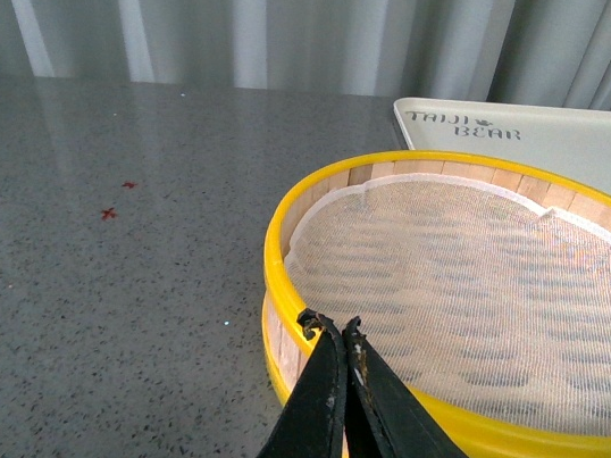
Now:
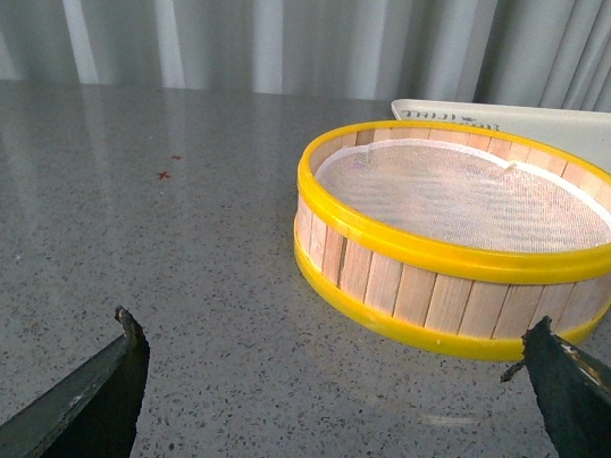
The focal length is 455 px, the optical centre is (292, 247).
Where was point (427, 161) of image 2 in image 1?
[439, 203]
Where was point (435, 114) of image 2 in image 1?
[445, 116]
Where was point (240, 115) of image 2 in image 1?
[215, 119]
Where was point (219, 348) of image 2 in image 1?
out of view
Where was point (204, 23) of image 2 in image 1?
[174, 6]
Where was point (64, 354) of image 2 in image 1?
out of view
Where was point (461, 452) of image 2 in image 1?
out of view
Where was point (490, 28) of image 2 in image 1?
[510, 14]
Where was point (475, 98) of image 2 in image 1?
[490, 93]
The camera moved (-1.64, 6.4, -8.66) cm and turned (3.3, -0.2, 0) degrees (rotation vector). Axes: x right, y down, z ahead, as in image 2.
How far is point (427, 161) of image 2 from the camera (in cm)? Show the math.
In image 1: (439, 203)
Lens distortion: small
Corrected for the turn = (439, 203) rotated by (-3.3, 0.2, 0) degrees = (440, 229)
Shift in y = 229 - 161 = 68 px
Pixels from centre = 229 - 247 = -18 px
Depth = (focal length × move down - pixels from centre × move ahead) / shift = (455 × 6.4 - (-18) × (-8.66)) / 68 = (2912 - 155.88) / 68 = 2756.12 / 68 = 40.5 cm
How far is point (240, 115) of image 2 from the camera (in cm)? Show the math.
In image 1: (215, 119)
Lens distortion: small
Corrected for the turn = (215, 119) rotated by (-3.3, 0.2, 0) degrees = (218, 147)
Shift in y = 147 - 115 = 32 px
Pixels from centre = 147 - 247 = -100 px
Depth = (focal length × move down - pixels from centre × move ahead) / shift = (455 × 6.4 - (-100) × (-8.66)) / 32 = (2912 - 866) / 32 = 2046 / 32 = 63.9 cm
